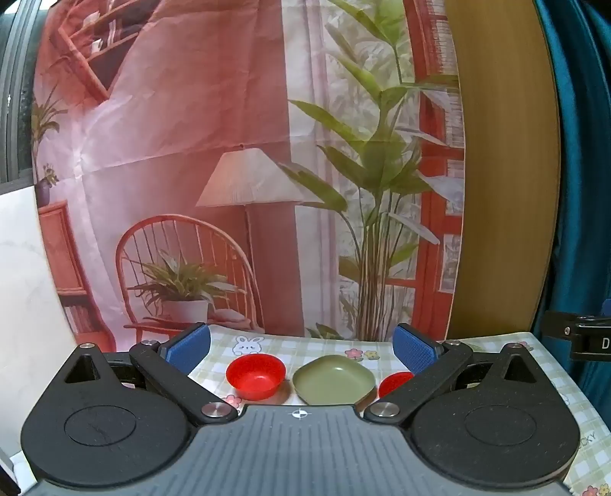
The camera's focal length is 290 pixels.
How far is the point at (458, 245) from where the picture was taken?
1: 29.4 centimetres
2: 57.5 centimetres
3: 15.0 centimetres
2
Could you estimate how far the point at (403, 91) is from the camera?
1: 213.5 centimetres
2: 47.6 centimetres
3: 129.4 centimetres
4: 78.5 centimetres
2
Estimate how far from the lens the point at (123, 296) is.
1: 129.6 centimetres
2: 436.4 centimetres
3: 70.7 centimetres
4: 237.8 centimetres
3
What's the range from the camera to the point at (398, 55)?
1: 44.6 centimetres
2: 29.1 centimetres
1
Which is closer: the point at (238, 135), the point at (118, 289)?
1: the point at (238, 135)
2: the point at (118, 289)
1
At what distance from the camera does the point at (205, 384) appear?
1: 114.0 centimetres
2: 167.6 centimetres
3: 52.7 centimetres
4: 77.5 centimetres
3
